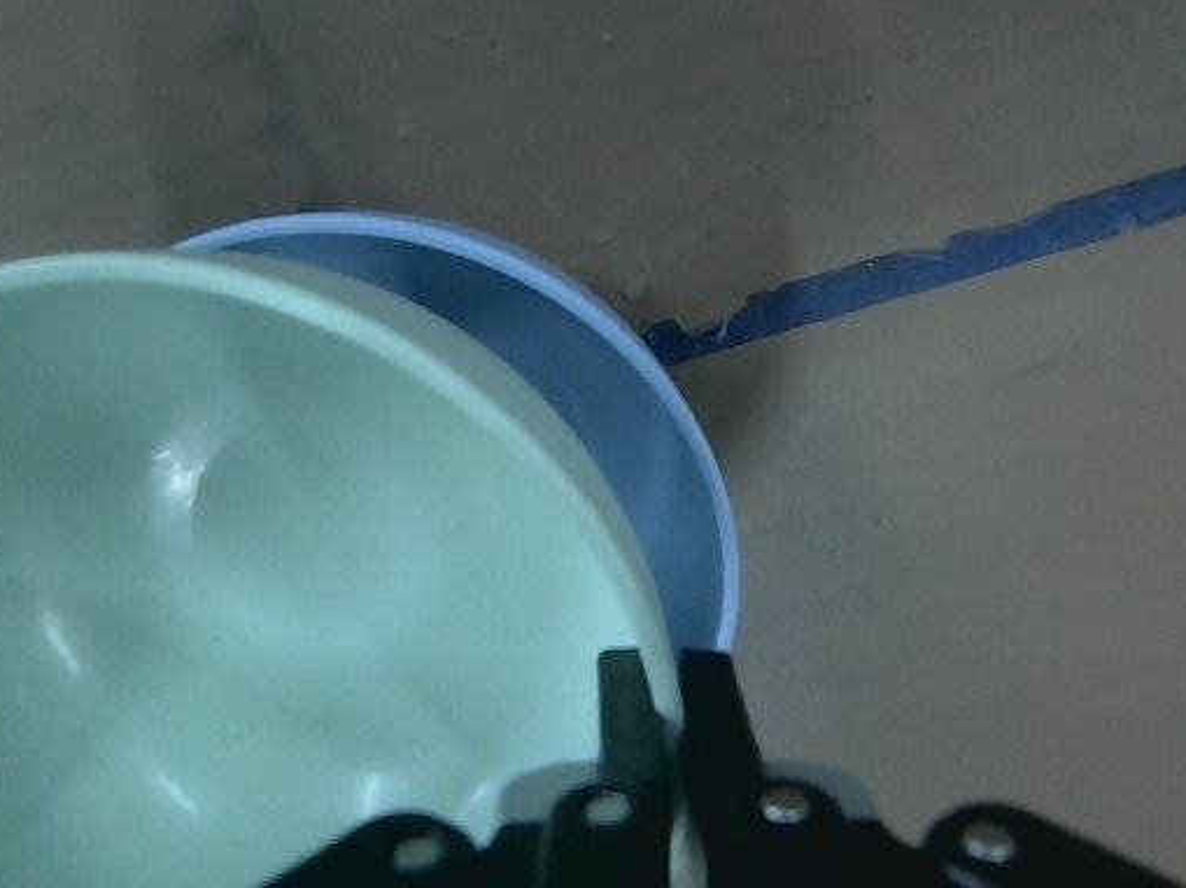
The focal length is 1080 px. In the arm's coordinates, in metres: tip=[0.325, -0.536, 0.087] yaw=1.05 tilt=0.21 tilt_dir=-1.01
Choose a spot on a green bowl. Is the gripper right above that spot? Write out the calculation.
Green bowl: pixel (224, 567)
Going straight down, the gripper lands at: (676, 517)
Gap right in the picture ~ -0.082 m
Gap up in the picture ~ 0.004 m
Picture right, in the arm's axes = (cos(yaw), sin(yaw)) = (cos(1.05), sin(1.05)) = (0.498, 0.867)
Picture up, in the arm's axes = (-sin(yaw), cos(yaw)) = (-0.867, 0.498)
Move = gap right * picture right + gap up * picture up = -0.082 * (0.498, 0.867) + 0.004 * (-0.867, 0.498) = (-0.044, -0.069) m
Target = tip + move = (0.325, -0.536) + (-0.044, -0.069) = (0.281, -0.605) m
Length of the move = sqrt((-0.044)**2 + (-0.069)**2) = 0.082 m
Lined up (within 0.02 m)? 0.082 >= 0.02, so no
